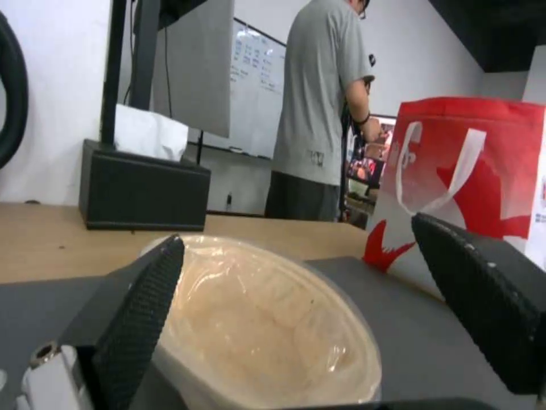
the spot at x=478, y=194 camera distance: 0.443 m.
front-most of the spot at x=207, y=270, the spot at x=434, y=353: The spot at x=207, y=270.
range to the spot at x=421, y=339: 0.360 m.
